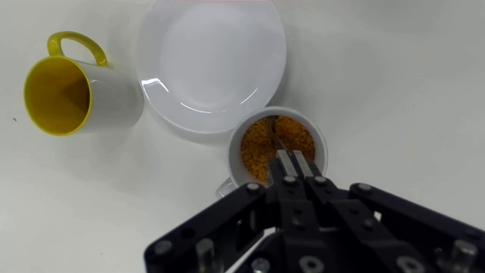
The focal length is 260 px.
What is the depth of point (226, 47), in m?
0.322
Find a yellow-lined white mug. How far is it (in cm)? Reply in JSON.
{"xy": [81, 99], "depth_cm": 34.0}
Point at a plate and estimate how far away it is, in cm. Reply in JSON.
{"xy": [211, 46], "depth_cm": 32.5}
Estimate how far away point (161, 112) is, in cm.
33.4
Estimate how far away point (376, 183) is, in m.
0.304
